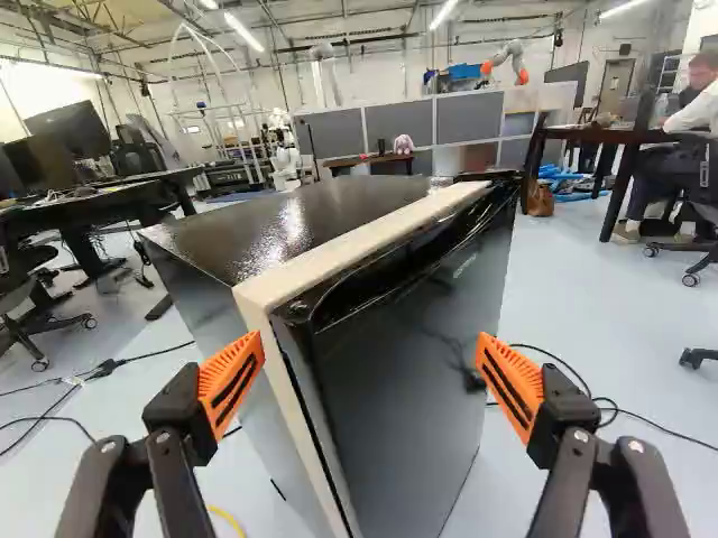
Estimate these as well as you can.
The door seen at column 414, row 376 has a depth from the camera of 0.302 meters.
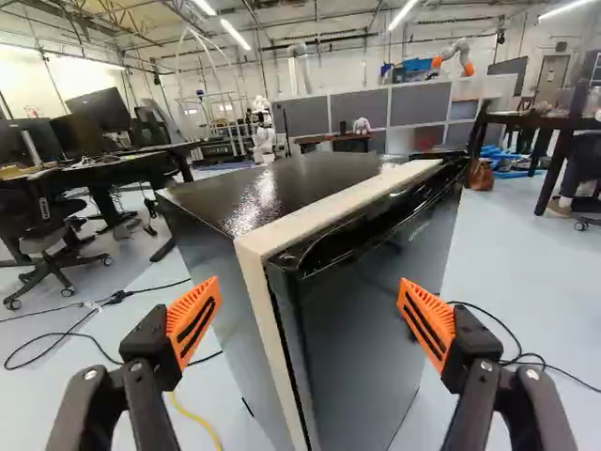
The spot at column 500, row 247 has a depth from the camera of 1.538 meters.
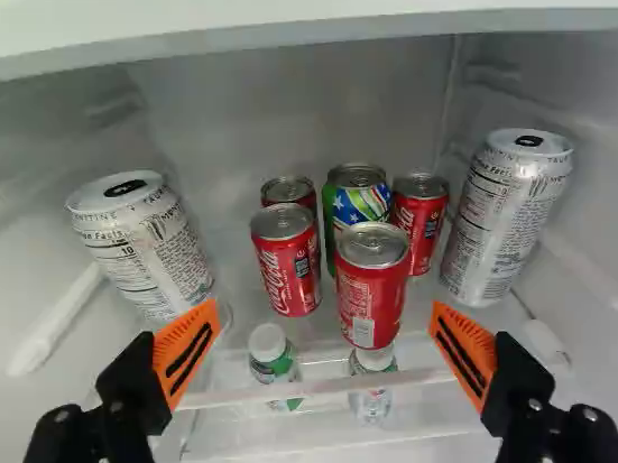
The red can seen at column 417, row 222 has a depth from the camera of 0.255 meters.
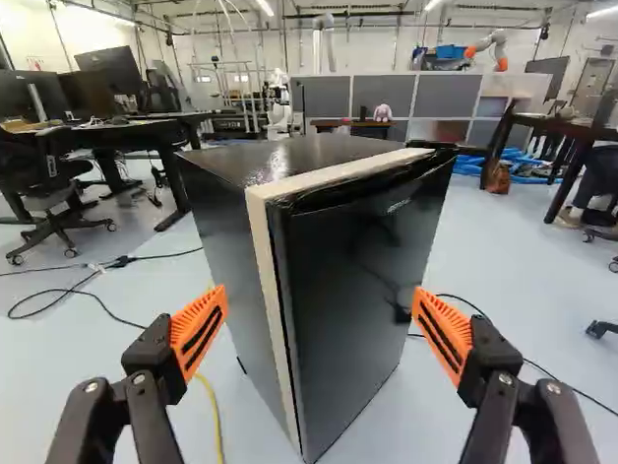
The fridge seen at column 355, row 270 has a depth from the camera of 0.393 meters.
